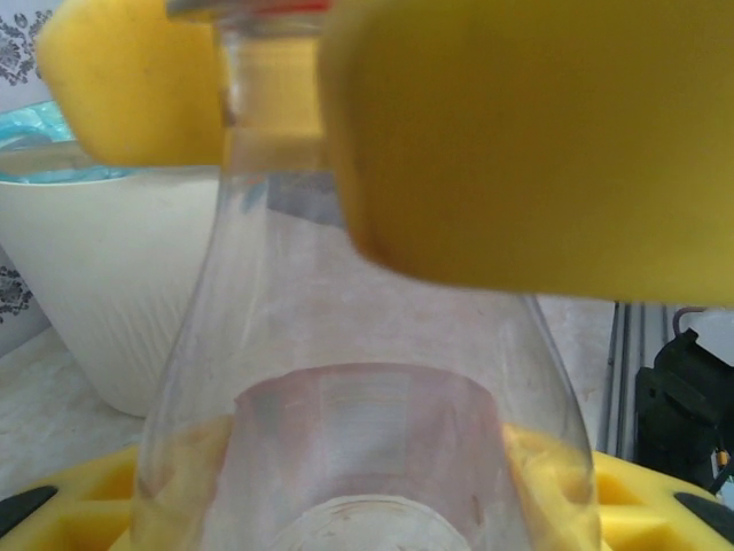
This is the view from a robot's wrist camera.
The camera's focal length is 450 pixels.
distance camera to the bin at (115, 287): 0.389 m.
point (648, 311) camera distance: 0.666 m.
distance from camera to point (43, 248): 0.362 m.
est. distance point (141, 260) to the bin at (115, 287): 0.039 m.
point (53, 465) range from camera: 0.466 m.
